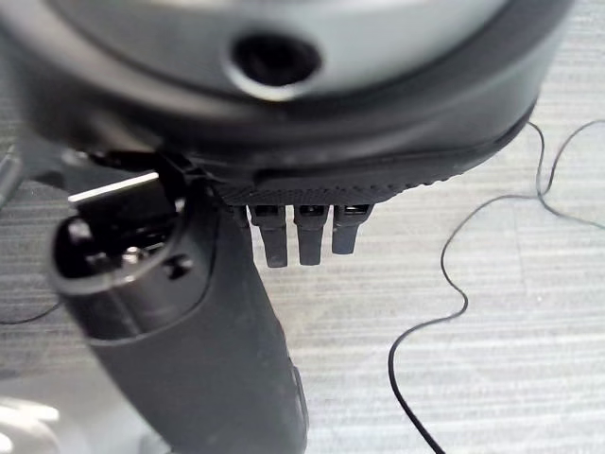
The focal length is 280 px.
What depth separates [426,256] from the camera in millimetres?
610

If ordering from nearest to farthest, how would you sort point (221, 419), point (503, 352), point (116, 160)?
point (116, 160)
point (221, 419)
point (503, 352)

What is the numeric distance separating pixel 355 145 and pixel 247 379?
0.202 ft

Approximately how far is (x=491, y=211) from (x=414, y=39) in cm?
70.7

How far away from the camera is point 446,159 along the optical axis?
0.233 ft

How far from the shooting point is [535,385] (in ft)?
1.797

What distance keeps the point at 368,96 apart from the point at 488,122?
33 mm

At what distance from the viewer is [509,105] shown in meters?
0.064

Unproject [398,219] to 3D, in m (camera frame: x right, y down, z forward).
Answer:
(0.211, -0.037, 0.624)

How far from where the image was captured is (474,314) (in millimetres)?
580

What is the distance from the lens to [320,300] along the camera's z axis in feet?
1.918

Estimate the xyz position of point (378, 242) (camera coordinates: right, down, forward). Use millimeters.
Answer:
(165, 13, 613)

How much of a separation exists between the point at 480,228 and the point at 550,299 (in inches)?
7.67

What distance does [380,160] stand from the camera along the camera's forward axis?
0.067 metres

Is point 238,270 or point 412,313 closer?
point 238,270

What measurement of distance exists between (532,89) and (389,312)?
1.854ft

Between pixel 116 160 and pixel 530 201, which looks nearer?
pixel 116 160

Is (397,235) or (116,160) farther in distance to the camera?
(397,235)

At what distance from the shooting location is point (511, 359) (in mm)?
559

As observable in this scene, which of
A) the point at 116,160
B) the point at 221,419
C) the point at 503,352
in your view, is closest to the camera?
the point at 116,160

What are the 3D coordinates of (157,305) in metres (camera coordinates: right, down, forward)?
(-0.024, 0.011, 0.047)

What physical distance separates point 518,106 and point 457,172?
1.9 cm

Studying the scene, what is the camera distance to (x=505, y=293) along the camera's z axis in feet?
1.936
